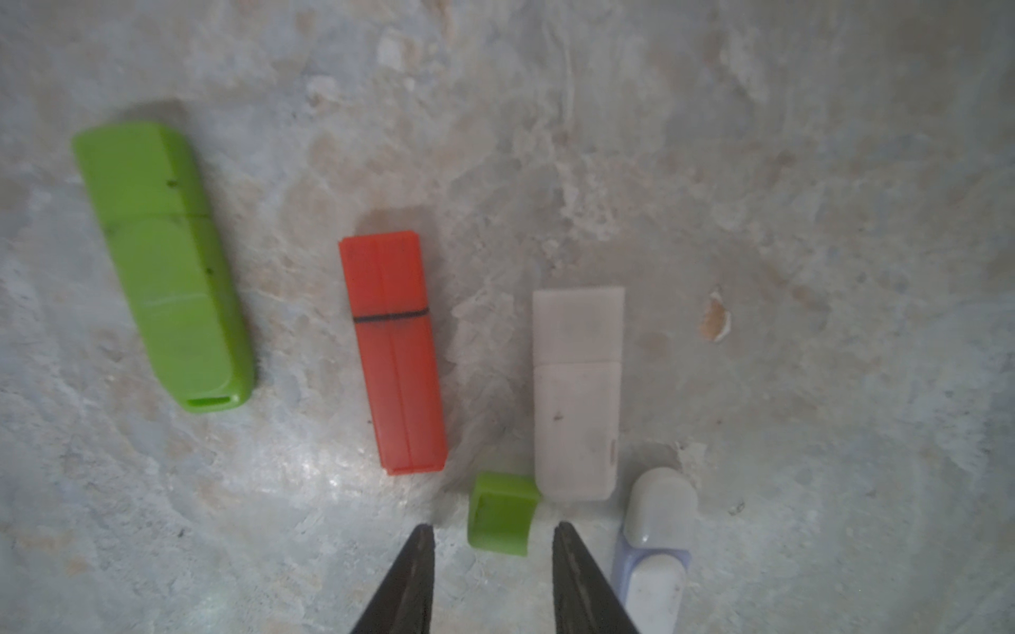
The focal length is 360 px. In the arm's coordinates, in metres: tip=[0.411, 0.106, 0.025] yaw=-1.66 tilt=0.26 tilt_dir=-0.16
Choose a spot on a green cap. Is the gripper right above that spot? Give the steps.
Green cap: pixel (502, 513)
Where the gripper would land: (495, 538)
Error right in the picture ~ 0.001 m
Error up in the picture ~ 0.006 m
Picture right, in the arm's axes = (cos(yaw), sin(yaw)) = (cos(-1.66), sin(-1.66)) = (-0.089, -0.996)
Picture up, in the arm's axes = (-sin(yaw), cos(yaw)) = (0.996, -0.089)
Move = error right * picture right + error up * picture up = 0.001 * (-0.089, -0.996) + 0.006 * (0.996, -0.089) = (0.006, -0.002) m
Goal = tip + move = (0.411, 0.106) + (0.006, -0.002) = (0.417, 0.104) m
Distance to move = sqrt(0.006**2 + (-0.002)**2) = 0.006 m
Lined up (within 0.02 m)? 0.006 < 0.02, so yes
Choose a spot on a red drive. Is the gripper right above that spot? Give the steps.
Red drive: pixel (393, 351)
Where the gripper would land: (495, 538)
Error right in the picture ~ -0.024 m
Error up in the picture ~ 0.048 m
Picture right, in the arm's axes = (cos(yaw), sin(yaw)) = (cos(-1.66), sin(-1.66)) = (-0.089, -0.996)
Picture up, in the arm's axes = (-sin(yaw), cos(yaw)) = (0.996, -0.089)
Move = error right * picture right + error up * picture up = -0.024 * (-0.089, -0.996) + 0.048 * (0.996, -0.089) = (0.050, 0.020) m
Goal = tip + move = (0.411, 0.106) + (0.050, 0.020) = (0.461, 0.126) m
Distance to move = sqrt(0.050**2 + 0.020**2) = 0.054 m
Lined up (within 0.02 m)? 0.054 >= 0.02, so no
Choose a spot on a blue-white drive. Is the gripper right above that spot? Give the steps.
Blue-white drive: pixel (656, 549)
Where the gripper would land: (495, 538)
Error right in the picture ~ 0.045 m
Error up in the picture ~ -0.006 m
Picture right, in the arm's axes = (cos(yaw), sin(yaw)) = (cos(-1.66), sin(-1.66)) = (-0.089, -0.996)
Picture up, in the arm's axes = (-sin(yaw), cos(yaw)) = (0.996, -0.089)
Move = error right * picture right + error up * picture up = 0.045 * (-0.089, -0.996) + (-0.006) * (0.996, -0.089) = (-0.010, -0.044) m
Goal = tip + move = (0.411, 0.106) + (-0.010, -0.044) = (0.401, 0.062) m
Distance to move = sqrt((-0.010)**2 + (-0.044)**2) = 0.045 m
Lined up (within 0.02 m)? 0.045 >= 0.02, so no
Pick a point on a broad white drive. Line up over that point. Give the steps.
Broad white drive: pixel (577, 393)
Where the gripper would land: (495, 538)
Error right in the picture ~ 0.020 m
Error up in the picture ~ 0.038 m
Picture right, in the arm's axes = (cos(yaw), sin(yaw)) = (cos(-1.66), sin(-1.66)) = (-0.089, -0.996)
Picture up, in the arm's axes = (-sin(yaw), cos(yaw)) = (0.996, -0.089)
Move = error right * picture right + error up * picture up = 0.020 * (-0.089, -0.996) + 0.038 * (0.996, -0.089) = (0.036, -0.023) m
Goal = tip + move = (0.411, 0.106) + (0.036, -0.023) = (0.447, 0.083) m
Distance to move = sqrt(0.036**2 + (-0.023)**2) = 0.043 m
Lined up to begin with (within 0.02 m)? 0.043 >= 0.02, so no
